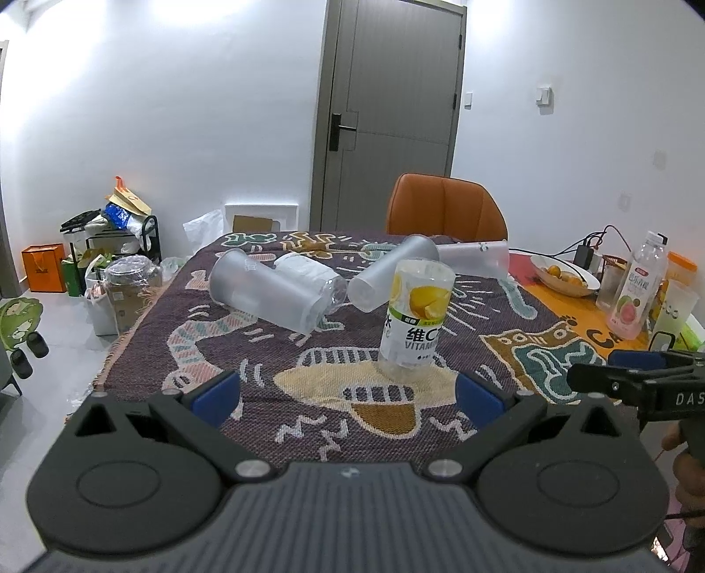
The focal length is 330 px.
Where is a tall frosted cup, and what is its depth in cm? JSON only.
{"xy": [241, 283], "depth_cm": 41.6}
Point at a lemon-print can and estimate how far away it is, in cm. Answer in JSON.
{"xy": [422, 287], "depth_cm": 29.9}
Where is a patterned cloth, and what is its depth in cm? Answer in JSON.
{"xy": [317, 399], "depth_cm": 31.7}
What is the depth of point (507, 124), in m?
1.299
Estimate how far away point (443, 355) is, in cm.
39.9
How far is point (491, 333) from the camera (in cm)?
45.2
